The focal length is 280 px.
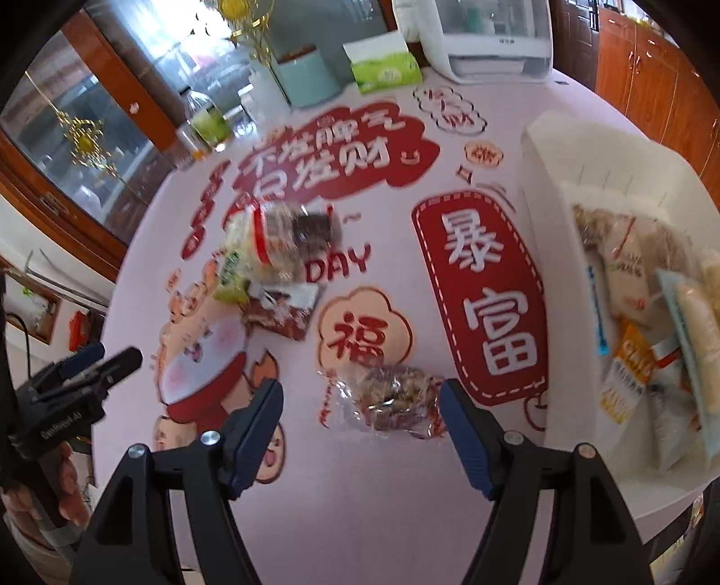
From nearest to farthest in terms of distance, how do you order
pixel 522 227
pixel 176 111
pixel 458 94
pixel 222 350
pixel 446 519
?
pixel 446 519 → pixel 522 227 → pixel 222 350 → pixel 458 94 → pixel 176 111

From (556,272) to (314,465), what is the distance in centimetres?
23.1

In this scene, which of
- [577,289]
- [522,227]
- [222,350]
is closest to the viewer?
[577,289]

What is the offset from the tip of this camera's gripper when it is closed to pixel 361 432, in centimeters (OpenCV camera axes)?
(-0.1, 5.6, 6.4)

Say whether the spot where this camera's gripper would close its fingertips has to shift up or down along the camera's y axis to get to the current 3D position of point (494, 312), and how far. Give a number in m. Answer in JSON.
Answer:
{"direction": "up", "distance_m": 0.034}

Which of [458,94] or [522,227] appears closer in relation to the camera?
[522,227]

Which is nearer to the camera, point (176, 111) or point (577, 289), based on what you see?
point (577, 289)

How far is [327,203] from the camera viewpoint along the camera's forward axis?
303mm

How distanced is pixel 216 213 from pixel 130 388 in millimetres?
311

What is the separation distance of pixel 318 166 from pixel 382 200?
0.134 metres

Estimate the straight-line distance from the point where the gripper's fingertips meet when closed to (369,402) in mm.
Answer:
51

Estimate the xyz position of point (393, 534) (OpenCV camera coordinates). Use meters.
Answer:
(0.024, 0.166, 0.152)

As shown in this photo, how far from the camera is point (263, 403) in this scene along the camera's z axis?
0.298 ft

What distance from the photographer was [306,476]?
7.43 inches

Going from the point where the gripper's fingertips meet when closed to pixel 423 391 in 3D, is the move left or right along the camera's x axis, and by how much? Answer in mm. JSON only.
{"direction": "right", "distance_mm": 39}

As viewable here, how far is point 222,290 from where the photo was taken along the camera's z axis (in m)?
0.273

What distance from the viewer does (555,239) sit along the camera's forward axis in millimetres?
149

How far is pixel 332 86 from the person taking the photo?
17.00 inches

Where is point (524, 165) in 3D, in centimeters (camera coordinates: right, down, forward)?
(16.1, -14.3, 20.9)

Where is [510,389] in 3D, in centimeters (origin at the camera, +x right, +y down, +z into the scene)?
(10.9, 5.8, 17.3)

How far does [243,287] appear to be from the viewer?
270 millimetres

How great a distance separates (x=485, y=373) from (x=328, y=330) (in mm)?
133

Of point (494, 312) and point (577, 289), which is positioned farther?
point (494, 312)

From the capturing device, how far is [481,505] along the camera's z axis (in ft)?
0.475

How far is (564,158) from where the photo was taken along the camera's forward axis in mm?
195

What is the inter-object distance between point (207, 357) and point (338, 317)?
0.519 feet

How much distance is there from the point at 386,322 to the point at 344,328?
0.036 meters
